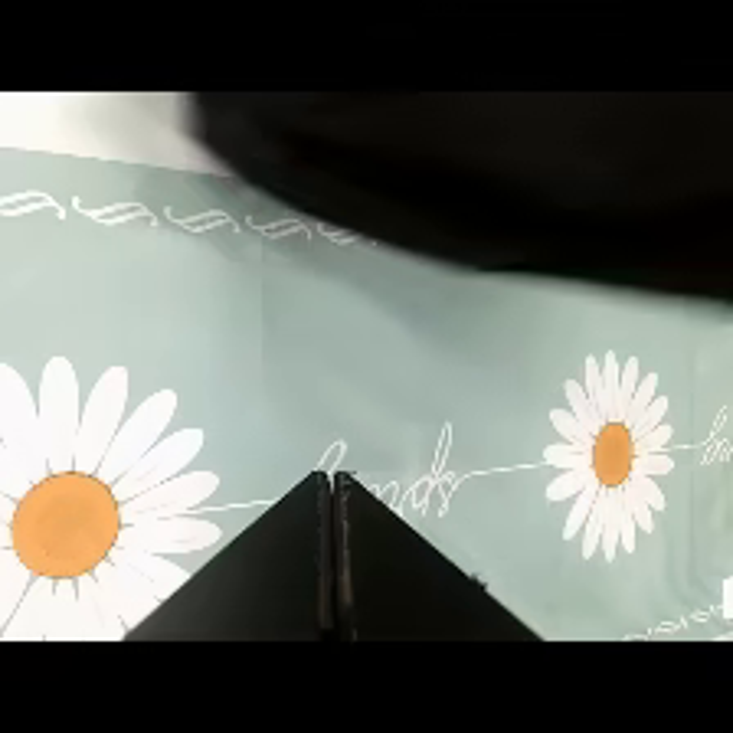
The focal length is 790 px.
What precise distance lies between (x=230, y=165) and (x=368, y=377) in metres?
0.111

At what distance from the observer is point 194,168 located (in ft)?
1.011

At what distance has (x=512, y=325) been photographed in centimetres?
40.8

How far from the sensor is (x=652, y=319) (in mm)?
476

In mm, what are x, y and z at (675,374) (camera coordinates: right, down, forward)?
(208, -3, 490)

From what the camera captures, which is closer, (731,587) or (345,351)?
(345,351)

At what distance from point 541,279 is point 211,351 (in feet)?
0.641

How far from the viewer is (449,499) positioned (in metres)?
0.386

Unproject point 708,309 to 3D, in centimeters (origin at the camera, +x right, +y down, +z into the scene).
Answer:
(23.7, -4.5, 50.9)

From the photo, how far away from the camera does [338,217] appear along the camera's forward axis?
0.346 metres

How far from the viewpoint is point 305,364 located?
339 millimetres

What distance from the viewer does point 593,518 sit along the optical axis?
1.470ft

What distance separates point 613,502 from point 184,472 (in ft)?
0.879

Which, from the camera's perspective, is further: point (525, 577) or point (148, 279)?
point (525, 577)

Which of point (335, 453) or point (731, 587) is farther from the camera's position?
point (731, 587)

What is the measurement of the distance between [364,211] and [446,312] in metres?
0.069

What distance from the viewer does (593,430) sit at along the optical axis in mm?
446

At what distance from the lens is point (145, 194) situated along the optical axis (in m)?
0.297

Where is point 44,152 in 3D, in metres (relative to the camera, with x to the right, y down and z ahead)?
(-0.105, -0.080, 0.276)

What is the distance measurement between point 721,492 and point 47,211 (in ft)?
1.484

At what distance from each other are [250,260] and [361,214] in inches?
2.30
